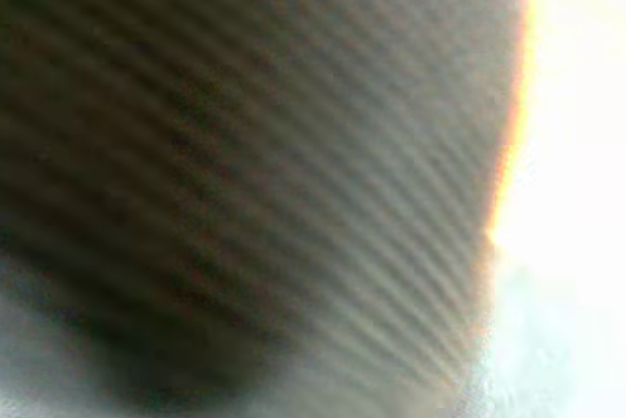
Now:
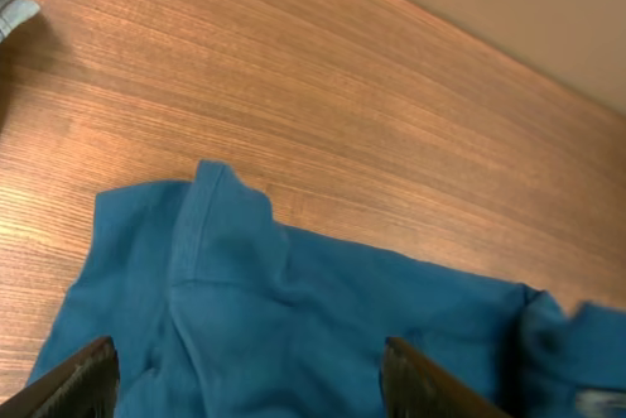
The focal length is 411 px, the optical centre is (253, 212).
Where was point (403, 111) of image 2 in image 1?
out of view
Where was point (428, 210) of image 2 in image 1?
out of view
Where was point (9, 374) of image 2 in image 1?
out of view
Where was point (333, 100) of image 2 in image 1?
out of view
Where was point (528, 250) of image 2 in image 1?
out of view
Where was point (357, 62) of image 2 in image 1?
out of view
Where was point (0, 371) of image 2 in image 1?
out of view
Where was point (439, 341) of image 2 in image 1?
out of view
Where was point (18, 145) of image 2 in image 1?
out of view
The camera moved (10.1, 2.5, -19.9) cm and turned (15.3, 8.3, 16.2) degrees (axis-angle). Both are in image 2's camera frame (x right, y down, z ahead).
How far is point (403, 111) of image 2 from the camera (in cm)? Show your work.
Match in image 1: out of view, so can't triangulate
Depth ~ 44.0 cm
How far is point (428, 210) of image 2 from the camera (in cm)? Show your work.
Match in image 1: out of view, so can't triangulate
Depth ~ 42.3 cm
